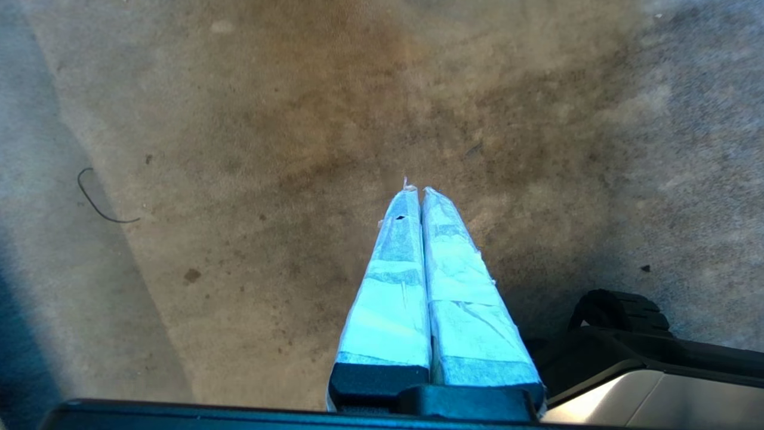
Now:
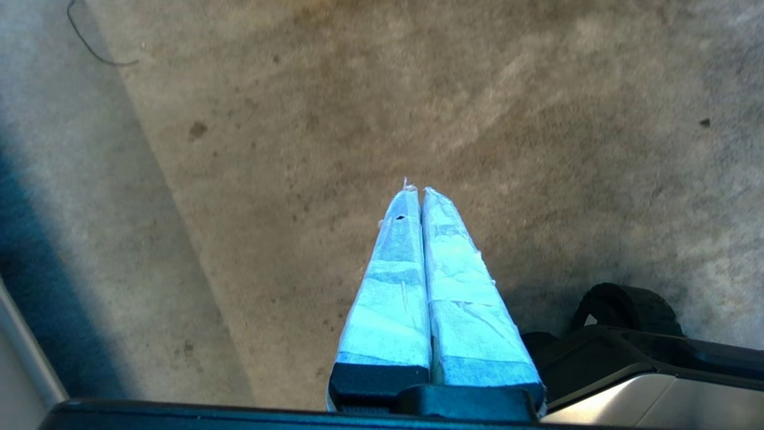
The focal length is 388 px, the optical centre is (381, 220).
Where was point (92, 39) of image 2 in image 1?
[99, 200]
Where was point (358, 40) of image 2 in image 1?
[336, 202]
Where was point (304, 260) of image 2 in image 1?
[288, 387]
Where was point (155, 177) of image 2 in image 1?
[152, 316]
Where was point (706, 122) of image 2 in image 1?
[648, 267]
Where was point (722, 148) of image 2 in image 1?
[663, 289]
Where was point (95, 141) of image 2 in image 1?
[98, 284]
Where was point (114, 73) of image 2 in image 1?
[117, 228]
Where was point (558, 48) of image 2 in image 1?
[514, 207]
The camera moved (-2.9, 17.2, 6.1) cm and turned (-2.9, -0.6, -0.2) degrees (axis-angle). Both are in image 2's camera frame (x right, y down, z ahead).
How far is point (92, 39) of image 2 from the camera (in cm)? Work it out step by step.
Same point in image 1: (99, 200)
Lens distortion: small
Corrected for the turn = (99, 200) rotated by (2.9, 0.6, 0.2) degrees = (104, 179)
Disparity in y = 179 - 39 = 140 px
Pixels from centre = 179 - 220 = -41 px
Depth = (focal length * move down - pixels from centre * move ahead) / disparity = (388 * 17.2 - (-41) * 6.1) / 140 = (6673.6 - (-250.1)) / 140 = 6923.7 / 140 = 49.5 cm
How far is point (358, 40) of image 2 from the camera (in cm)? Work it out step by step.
Same point in image 1: (336, 202)
Lens distortion: small
Corrected for the turn = (336, 202) rotated by (2.9, 0.6, 0.2) degrees = (340, 182)
Disparity in y = 182 - 40 = 142 px
Pixels from centre = 182 - 220 = -38 px
Depth = (focal length * move down - pixels from centre * move ahead) / disparity = (388 * 17.2 - (-38) * 6.1) / 142 = (6673.6 - (-231.8)) / 142 = 6905.4 / 142 = 48.6 cm
